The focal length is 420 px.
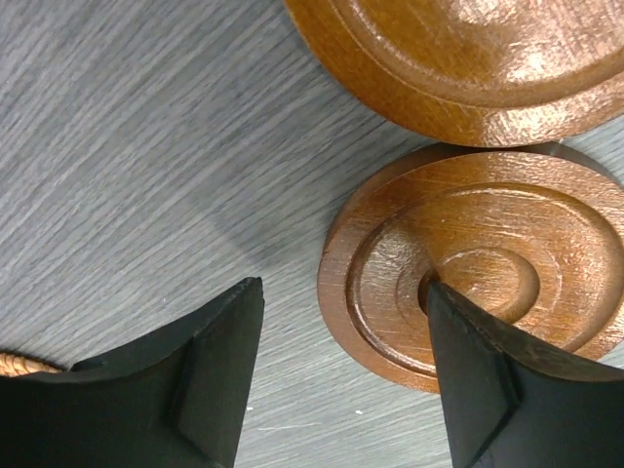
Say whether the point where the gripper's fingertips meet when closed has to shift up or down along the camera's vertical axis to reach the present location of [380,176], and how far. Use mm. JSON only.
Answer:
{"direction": "up", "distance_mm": 36}

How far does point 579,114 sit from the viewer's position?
97 mm

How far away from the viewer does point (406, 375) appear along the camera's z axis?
161 millimetres

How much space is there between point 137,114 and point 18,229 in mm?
76

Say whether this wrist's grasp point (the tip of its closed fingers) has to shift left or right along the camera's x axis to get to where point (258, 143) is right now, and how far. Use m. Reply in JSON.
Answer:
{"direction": "left", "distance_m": 0.027}

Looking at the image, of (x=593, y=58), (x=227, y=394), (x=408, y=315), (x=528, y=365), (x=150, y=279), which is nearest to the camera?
(x=528, y=365)

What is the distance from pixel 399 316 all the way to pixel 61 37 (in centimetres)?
13.0

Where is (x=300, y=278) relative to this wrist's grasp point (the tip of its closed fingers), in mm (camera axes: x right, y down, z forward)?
(-15, -2, 9)

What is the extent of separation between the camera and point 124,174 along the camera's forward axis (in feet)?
0.468

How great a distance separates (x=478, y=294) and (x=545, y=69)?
7.2cm

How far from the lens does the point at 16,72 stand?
127 mm

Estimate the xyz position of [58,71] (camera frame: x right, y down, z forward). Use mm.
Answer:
(-71, -46, 125)

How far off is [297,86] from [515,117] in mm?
57

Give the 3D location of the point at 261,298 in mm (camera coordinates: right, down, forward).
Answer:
(-18, 23, 153)

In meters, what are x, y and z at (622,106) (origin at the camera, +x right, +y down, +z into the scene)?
(0.074, -0.031, 0.094)

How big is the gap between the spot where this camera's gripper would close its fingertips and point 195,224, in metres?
0.056

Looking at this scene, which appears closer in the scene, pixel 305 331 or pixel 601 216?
pixel 601 216

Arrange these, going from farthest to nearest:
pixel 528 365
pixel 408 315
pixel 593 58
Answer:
pixel 408 315 > pixel 593 58 > pixel 528 365

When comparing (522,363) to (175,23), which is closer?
(522,363)

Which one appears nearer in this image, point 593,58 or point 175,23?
point 593,58

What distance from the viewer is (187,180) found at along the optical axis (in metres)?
0.140

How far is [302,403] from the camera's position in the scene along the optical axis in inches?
8.19

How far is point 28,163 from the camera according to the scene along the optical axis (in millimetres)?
146

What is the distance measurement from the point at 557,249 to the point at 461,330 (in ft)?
0.149

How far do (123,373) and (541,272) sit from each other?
0.116m

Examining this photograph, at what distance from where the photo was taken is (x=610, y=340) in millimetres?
134

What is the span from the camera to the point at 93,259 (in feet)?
0.555
